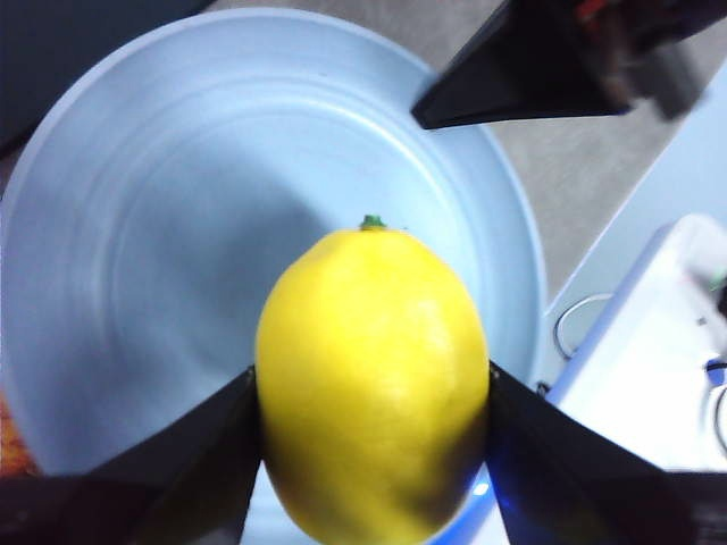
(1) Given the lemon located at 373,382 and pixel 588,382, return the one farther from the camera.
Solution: pixel 588,382
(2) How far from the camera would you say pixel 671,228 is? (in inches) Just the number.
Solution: 16.1
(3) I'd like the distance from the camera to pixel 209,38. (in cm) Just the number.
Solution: 19.7
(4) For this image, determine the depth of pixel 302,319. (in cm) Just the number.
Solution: 10.5
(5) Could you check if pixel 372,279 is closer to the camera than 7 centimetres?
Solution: no
